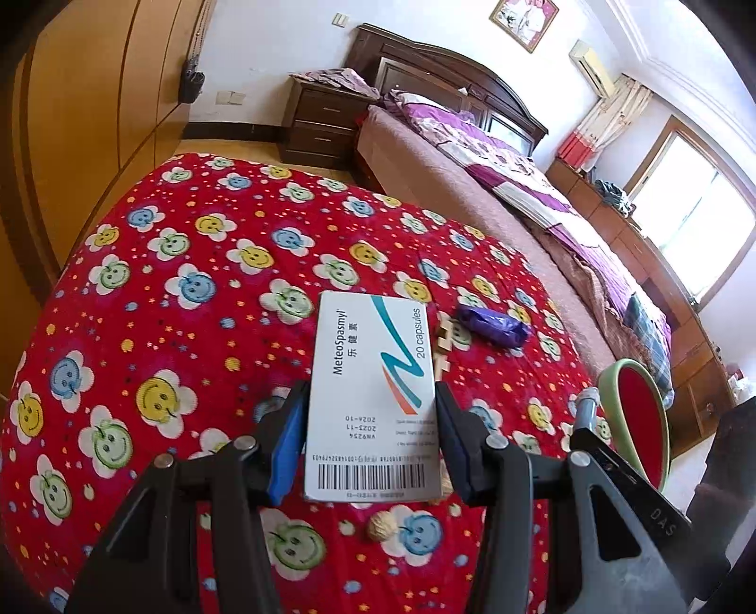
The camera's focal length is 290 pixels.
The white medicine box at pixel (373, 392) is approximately 0.047 m in width.
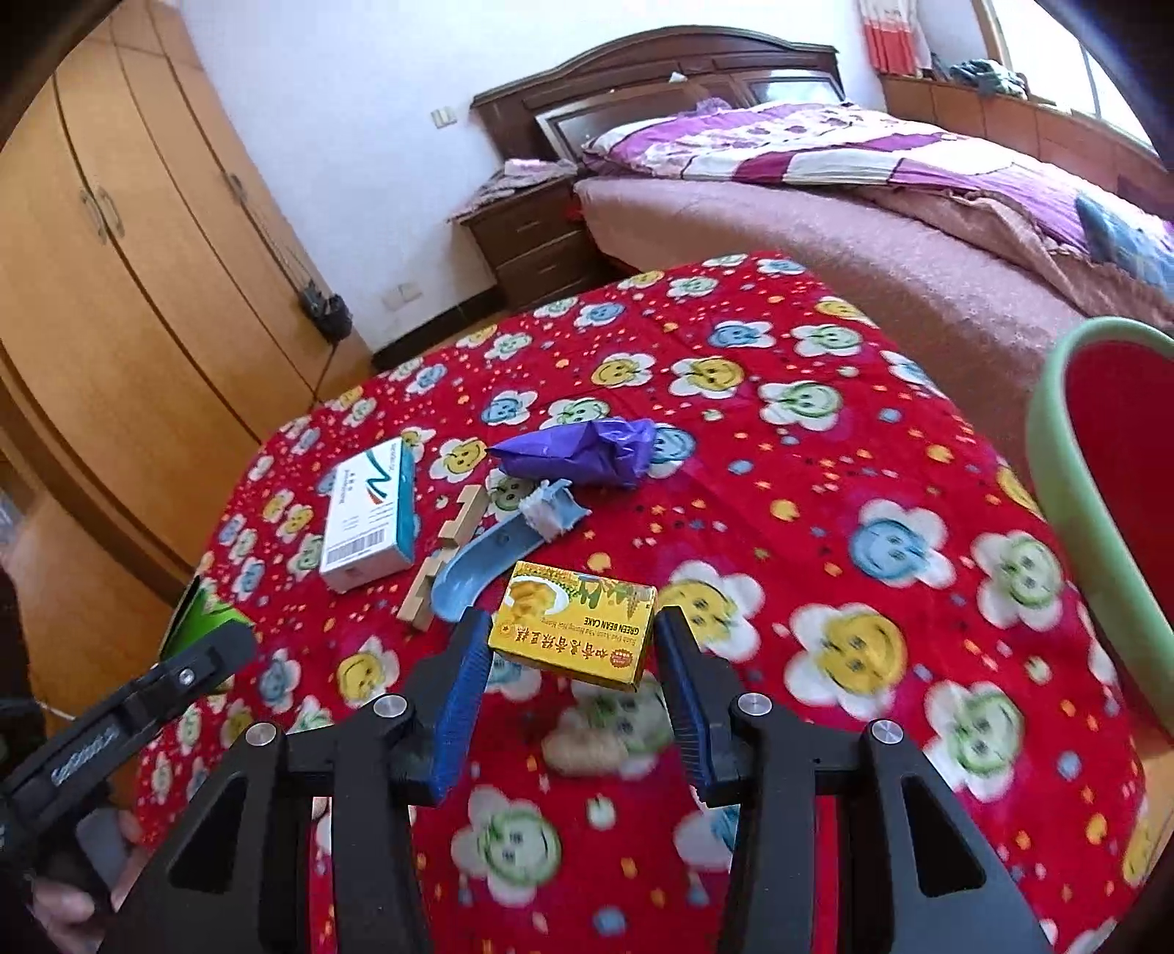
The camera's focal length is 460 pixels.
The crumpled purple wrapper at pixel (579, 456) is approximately 0.028 m in width.
